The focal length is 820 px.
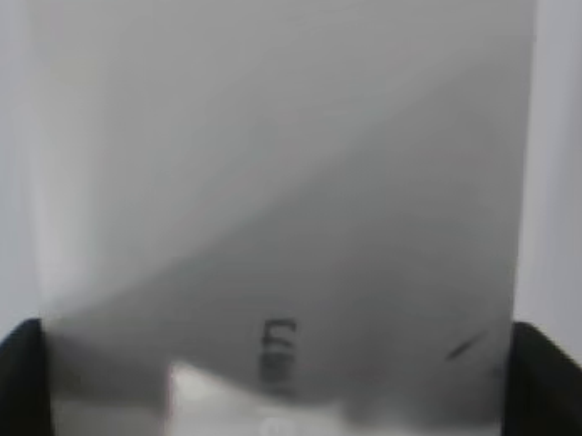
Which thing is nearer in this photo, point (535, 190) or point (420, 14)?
point (420, 14)

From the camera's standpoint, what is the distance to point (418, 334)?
10.4cm

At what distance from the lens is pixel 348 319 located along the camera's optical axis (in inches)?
4.07

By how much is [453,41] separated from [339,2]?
0.014m

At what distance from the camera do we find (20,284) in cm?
30.2

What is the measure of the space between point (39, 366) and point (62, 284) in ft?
0.037

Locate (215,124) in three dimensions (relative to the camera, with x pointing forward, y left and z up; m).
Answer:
(0.097, 0.009, 0.011)

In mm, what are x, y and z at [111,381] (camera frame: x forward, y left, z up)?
(108, 23, -21)

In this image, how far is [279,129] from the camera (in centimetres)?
9.7

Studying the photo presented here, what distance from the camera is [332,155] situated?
98 millimetres

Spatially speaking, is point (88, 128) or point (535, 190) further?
point (535, 190)

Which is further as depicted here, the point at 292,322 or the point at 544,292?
the point at 544,292

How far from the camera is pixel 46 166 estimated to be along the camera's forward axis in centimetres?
9.9

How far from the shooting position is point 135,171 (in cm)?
9.9

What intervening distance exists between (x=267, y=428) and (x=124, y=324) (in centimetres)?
2.3

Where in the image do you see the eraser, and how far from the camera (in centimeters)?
(279, 165), 9.8 centimeters

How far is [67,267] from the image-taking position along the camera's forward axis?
103 mm
